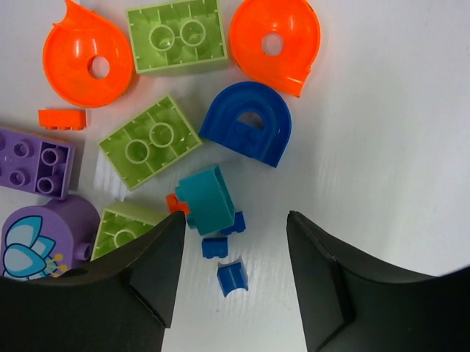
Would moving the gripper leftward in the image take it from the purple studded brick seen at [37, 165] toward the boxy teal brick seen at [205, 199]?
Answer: no
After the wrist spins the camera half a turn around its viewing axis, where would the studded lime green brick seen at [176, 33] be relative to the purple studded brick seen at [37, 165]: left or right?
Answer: left
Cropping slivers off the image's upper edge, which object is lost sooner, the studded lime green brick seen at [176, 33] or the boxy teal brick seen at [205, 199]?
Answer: the studded lime green brick
